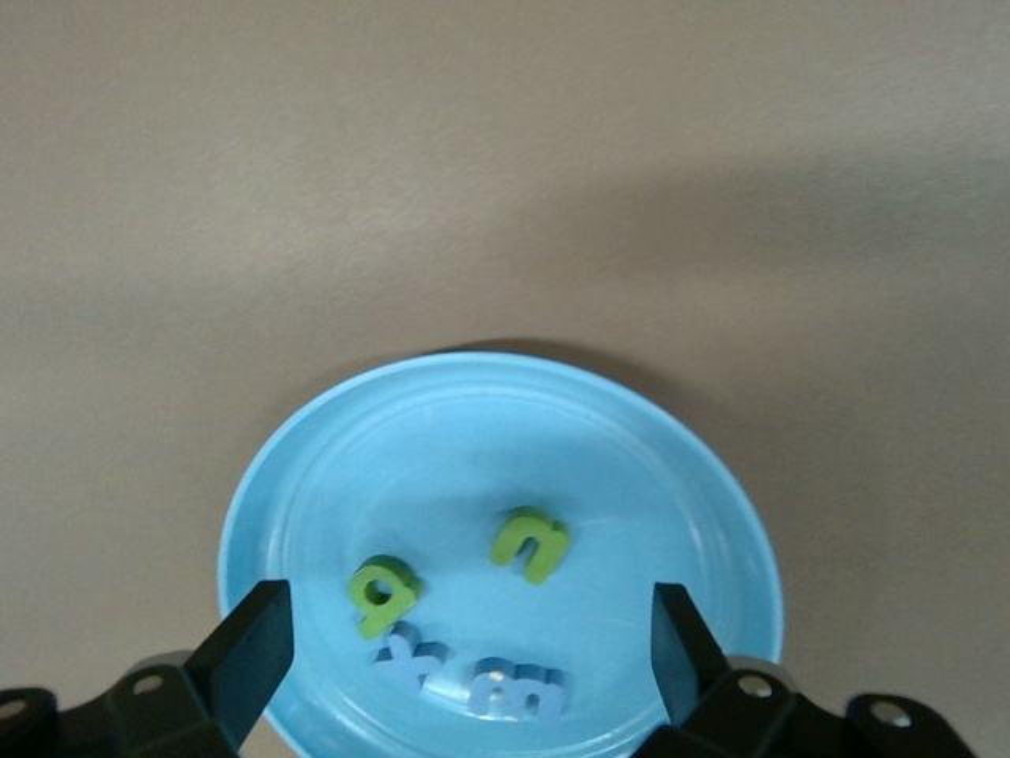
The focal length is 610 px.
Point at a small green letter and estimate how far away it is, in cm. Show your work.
Pixel: (384, 604)
Edges: (360, 609), (409, 566)
Size in the image = sqrt((409 - 360)^2 + (609 - 566)^2) = 65 px
Physical size ≈ 2.6 cm
Depth = focal length * physical size / size in the image = 610 * 2.6 / 65 = 24.4 cm
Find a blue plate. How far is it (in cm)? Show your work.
Pixel: (407, 461)
Edges: (221, 555), (772, 555)
Size in the image = 772 - 221 = 551 px
Physical size ≈ 18.9 cm
Depth = focal length * physical size / size in the image = 610 * 18.9 / 551 = 20.9 cm
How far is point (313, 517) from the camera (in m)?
0.233
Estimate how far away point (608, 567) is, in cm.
22.9
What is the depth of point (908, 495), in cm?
21.3
